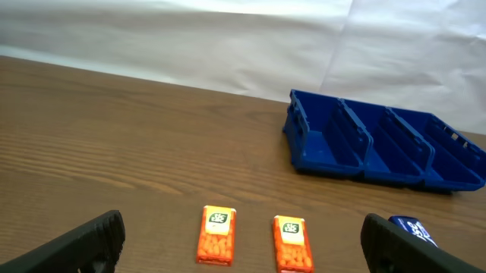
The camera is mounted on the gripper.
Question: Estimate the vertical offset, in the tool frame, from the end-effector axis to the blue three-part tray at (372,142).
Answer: 9.5 cm down.

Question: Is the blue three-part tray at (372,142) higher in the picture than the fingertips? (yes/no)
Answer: Yes.

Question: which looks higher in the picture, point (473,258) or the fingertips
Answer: The fingertips.

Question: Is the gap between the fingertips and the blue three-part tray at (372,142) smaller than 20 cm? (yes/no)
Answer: No.

